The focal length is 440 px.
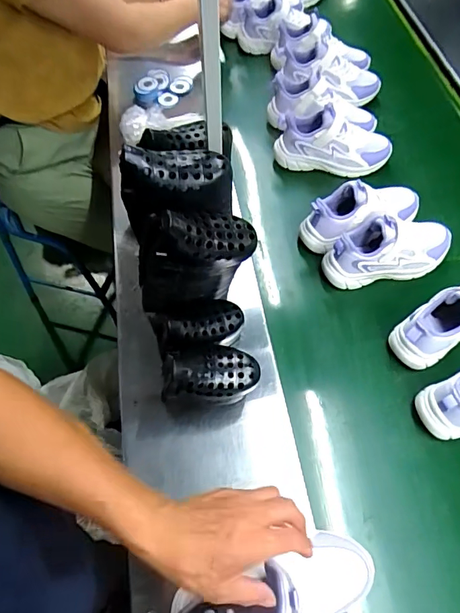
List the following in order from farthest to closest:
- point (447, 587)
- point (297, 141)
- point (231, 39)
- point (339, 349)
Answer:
point (231, 39)
point (297, 141)
point (339, 349)
point (447, 587)

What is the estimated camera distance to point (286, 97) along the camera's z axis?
3.029ft

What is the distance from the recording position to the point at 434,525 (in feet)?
1.901

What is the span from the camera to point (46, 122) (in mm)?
964

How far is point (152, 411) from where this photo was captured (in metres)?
0.640

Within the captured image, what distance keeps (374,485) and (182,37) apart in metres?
1.107

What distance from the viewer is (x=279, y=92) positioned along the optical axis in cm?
92.4

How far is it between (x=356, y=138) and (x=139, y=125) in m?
0.444

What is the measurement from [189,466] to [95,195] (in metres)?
0.720

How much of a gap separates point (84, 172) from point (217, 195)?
1.927 feet

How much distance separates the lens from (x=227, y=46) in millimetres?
1163

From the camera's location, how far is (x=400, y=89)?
3.208 ft

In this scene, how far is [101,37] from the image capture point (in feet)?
2.855

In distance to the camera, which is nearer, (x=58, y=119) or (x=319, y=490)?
(x=319, y=490)

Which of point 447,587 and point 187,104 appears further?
point 187,104

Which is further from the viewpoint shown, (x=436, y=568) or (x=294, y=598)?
(x=436, y=568)

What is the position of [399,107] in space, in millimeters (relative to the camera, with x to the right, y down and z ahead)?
(377, -443, 977)

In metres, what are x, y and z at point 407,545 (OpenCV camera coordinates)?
(0.233, 0.313, 0.573)

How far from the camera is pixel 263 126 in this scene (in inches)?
40.67

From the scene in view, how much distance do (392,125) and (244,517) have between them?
2.937 ft

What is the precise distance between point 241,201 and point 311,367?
1.119ft

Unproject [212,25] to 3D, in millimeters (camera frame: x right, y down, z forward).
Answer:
(-20, -321, 501)

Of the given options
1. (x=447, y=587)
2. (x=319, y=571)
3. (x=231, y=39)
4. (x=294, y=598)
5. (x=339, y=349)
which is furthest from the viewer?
(x=231, y=39)
